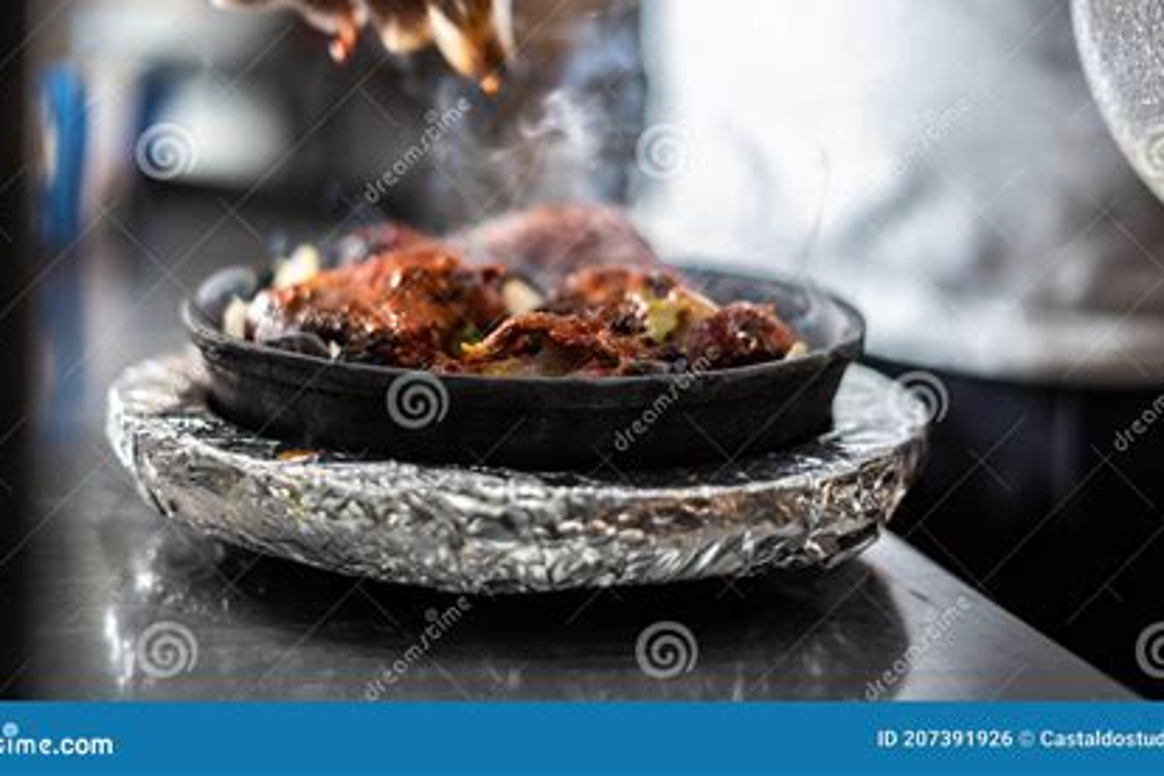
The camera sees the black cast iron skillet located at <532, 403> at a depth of 85 cm.
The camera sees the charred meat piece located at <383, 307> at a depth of 91 cm.
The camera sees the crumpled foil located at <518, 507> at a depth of 83 cm.
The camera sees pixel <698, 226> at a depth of 115 cm.
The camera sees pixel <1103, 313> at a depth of 102 cm.
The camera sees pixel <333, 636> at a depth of 85 cm.
